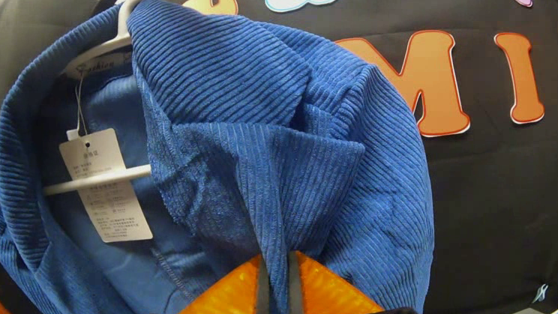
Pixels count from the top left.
### Checking: how far is point [235, 50] from my camera right now?
Options: 1.027m | 0.105m | 0.481m | 0.225m
0.105m

### Checking: how far is the blue jacket at [269, 125] from my camera right now?
Options: 0.053m | 0.196m | 0.102m
0.102m

### Checking: how far is point [406, 52] from my camera right now?
Options: 0.167m | 0.353m | 0.243m | 0.513m
0.513m

### Checking: how far is point [454, 263] from my camera right now?
Options: 0.952m | 0.363m | 0.587m
0.587m

### Checking: how far is the paper tag at [105, 191] from my camera right now?
Options: 0.067m | 0.034m | 0.133m
0.133m

### Checking: how far is point [346, 8] from my camera right now?
Options: 0.541m | 1.111m
0.541m

### Need depth of point [263, 174] from the camera.
Options: 0.048m | 0.100m
0.100m

